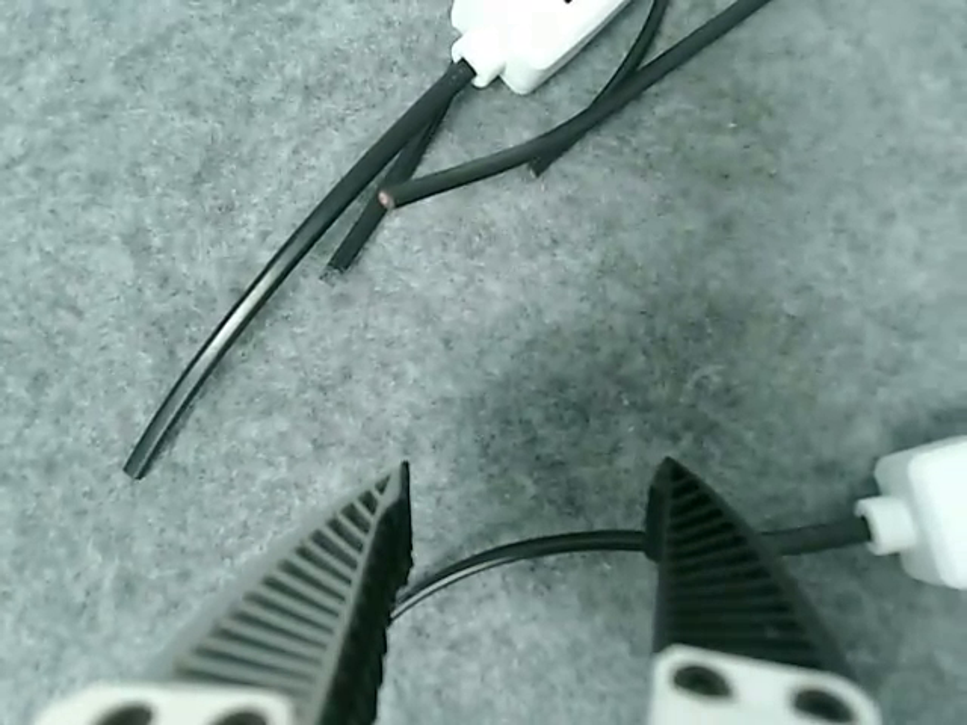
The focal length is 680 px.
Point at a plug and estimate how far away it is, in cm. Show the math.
Position in the image: (917, 520)
Endpoints: (911, 450), (911, 574)
Span in the image = 574 - 450 = 124 px
Actual span ≈ 2.3 cm
Depth = focal length × actual span / span in the image = 680 × 2.3 / 124 = 12.6 cm
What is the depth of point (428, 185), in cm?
11.6
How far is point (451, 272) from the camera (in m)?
0.14
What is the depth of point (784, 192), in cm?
13.8
